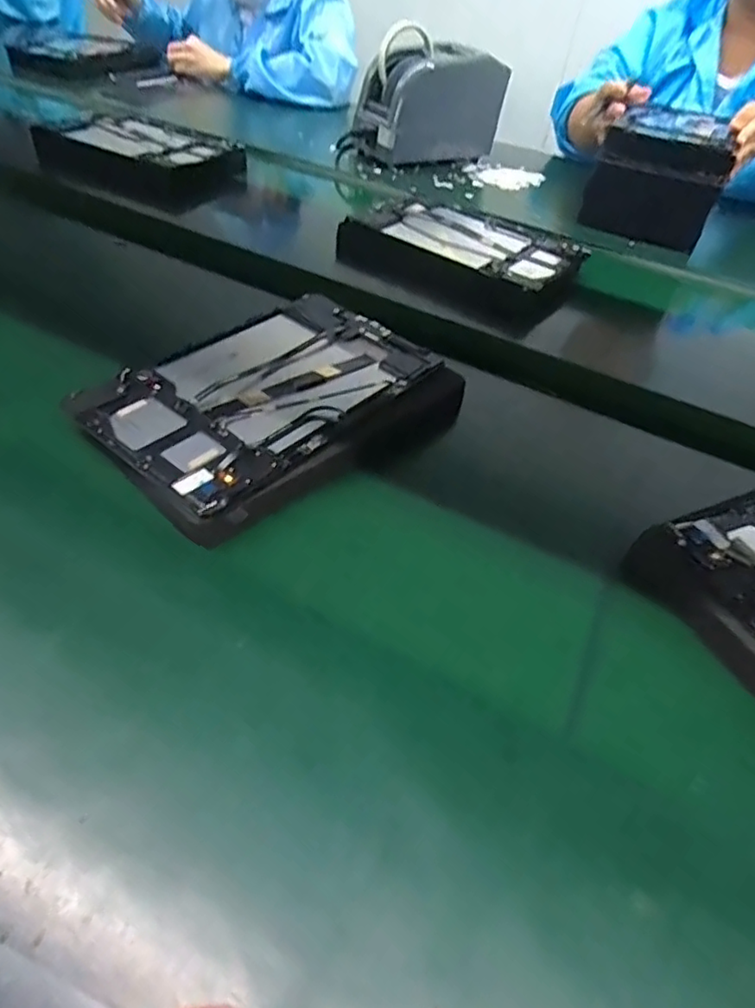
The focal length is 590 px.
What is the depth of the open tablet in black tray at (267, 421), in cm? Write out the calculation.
Edges: (137, 487), (417, 345)
Physical span ≈ 23.2 cm
Apparent span = √((417 − 137)² + (487 − 345)²) = 314 px
Distance from the camera = focal length × physical span ÷ apparent span = 590 × 23.2 ÷ 314 = 43.6 cm
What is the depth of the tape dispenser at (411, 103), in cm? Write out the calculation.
Edges: (336, 163), (509, 68)
Physical span ≈ 30.3 cm
Apparent span = √((509 − 336)² + (163 − 68)²) = 197 px
Distance from the camera = focal length × physical span ÷ apparent span = 590 × 30.3 ÷ 197 = 90.7 cm
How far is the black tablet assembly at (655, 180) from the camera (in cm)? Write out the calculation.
Edges: (678, 111), (638, 242)
Physical span ≈ 19.1 cm
Apparent span = √((678 − 638)² + (242 − 111)²) = 137 px
Distance from the camera = focal length × physical span ÷ apparent span = 590 × 19.1 ÷ 137 = 82.3 cm
